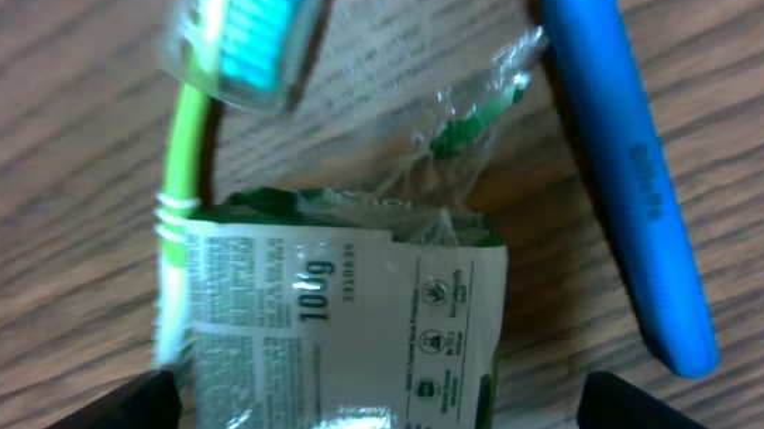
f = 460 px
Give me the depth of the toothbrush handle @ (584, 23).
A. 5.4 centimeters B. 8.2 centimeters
B
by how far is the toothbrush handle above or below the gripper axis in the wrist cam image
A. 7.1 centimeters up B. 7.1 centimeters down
A
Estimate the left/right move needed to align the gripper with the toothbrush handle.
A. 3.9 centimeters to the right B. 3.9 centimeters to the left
A
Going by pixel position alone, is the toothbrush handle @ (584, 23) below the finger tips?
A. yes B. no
B
